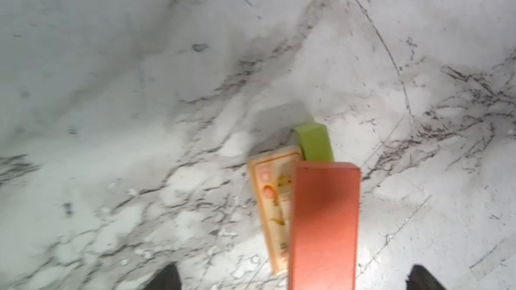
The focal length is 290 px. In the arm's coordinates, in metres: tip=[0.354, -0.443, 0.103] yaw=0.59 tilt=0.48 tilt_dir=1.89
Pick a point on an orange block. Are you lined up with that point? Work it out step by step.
Orange block: at (327, 183)
Where the gripper would land: (272, 217)
Error right in the image ≈ 0.021 m
Error up in the image ≈ 0.023 m
Image right, in the arm's axes = (cos(yaw), sin(yaw)) = (cos(0.59), sin(0.59)) = (0.831, 0.556)
Image up, in the arm's axes = (-sin(yaw), cos(yaw)) = (-0.556, 0.831)
Move = error right × image right + error up × image up = 0.021 × (0.831, 0.556) + 0.023 × (-0.556, 0.831) = (0.005, 0.031) m
New position = tip + move = (0.354, -0.443) + (0.005, 0.031) = (0.359, -0.412) m
Length of the move = √(0.005² + 0.031²) = 0.031 m
Lined up (within 0.02 m)? 0.031 ≥ 0.02, so no
